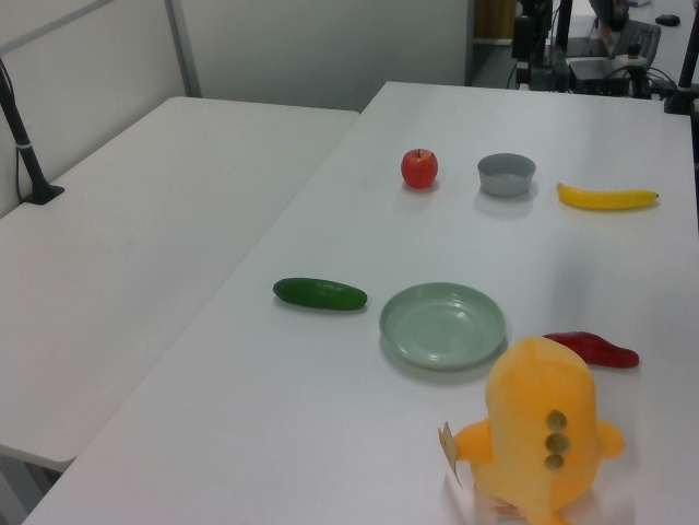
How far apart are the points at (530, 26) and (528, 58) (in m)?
0.044
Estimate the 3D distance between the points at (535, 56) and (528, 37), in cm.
13.2
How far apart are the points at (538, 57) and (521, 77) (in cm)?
9.7
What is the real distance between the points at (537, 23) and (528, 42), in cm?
5.1
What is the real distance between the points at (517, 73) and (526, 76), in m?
0.016
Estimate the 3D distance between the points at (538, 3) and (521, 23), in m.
0.041
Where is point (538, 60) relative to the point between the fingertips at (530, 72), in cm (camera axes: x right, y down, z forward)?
2.1, -2.7, 2.6
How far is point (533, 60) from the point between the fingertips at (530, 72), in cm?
4.3
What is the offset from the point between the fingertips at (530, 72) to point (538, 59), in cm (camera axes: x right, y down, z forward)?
2.1, -2.9, 2.5
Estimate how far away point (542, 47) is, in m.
1.071
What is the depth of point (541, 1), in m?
0.961
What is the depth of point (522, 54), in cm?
97.6
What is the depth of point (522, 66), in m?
1.006
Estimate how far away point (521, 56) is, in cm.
97.6
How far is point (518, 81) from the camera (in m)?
1.019
